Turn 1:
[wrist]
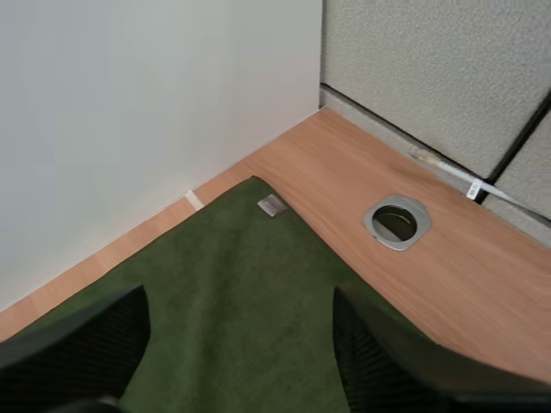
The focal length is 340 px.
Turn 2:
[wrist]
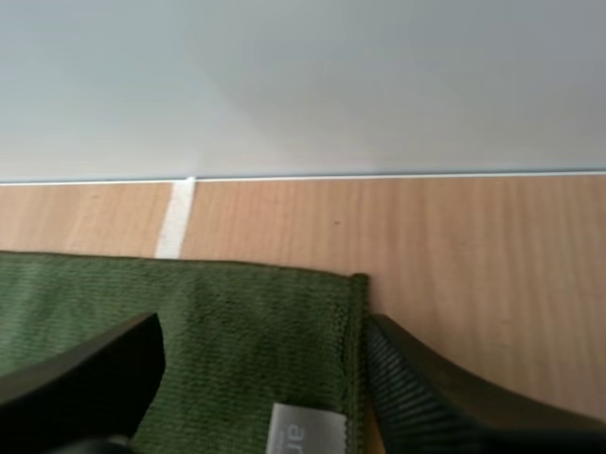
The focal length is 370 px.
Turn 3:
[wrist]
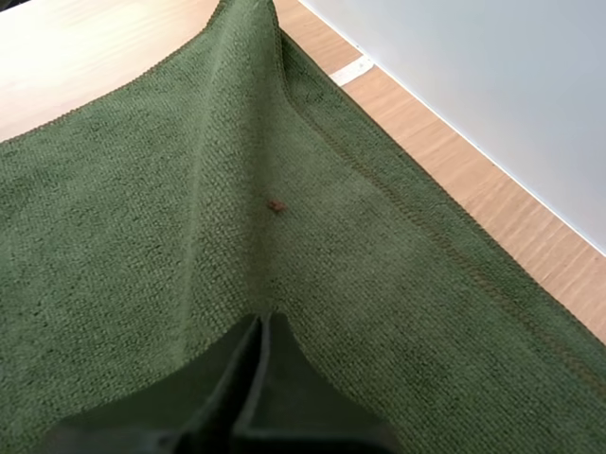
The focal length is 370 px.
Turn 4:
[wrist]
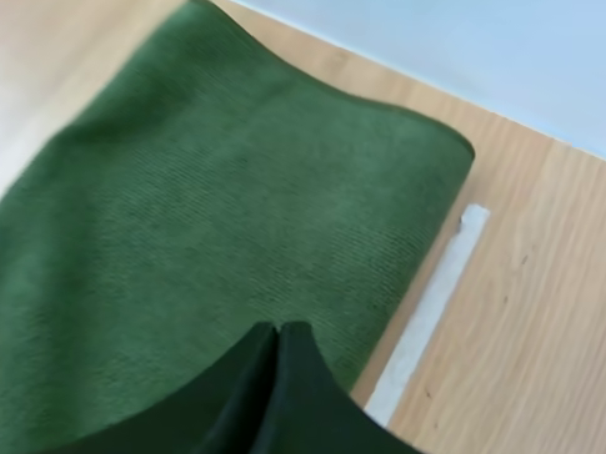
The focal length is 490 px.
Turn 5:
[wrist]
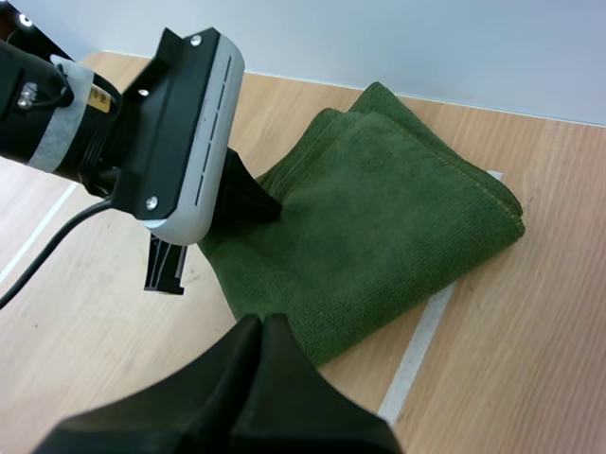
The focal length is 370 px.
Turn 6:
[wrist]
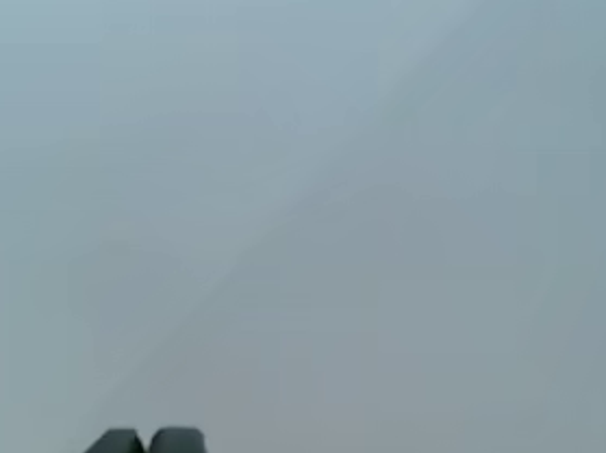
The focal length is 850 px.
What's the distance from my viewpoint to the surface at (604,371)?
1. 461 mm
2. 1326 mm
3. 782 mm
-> 1. 461 mm
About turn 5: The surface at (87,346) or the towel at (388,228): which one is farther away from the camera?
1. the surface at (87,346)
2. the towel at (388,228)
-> 1. the surface at (87,346)
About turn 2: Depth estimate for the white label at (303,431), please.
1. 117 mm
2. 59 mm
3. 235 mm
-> 1. 117 mm
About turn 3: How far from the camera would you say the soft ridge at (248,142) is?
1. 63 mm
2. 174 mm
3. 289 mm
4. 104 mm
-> 2. 174 mm
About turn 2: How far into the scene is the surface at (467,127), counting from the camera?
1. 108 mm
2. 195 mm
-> 1. 108 mm
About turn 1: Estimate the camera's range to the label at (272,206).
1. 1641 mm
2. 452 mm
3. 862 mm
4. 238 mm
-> 2. 452 mm
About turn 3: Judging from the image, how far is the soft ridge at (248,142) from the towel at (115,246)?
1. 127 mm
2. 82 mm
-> 2. 82 mm
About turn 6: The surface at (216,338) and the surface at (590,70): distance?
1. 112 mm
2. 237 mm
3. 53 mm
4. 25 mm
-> 2. 237 mm
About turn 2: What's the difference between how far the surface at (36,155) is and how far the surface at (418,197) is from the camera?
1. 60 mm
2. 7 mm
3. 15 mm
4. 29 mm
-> 4. 29 mm
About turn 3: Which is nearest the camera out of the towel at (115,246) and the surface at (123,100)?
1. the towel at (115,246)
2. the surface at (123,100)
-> 1. the towel at (115,246)
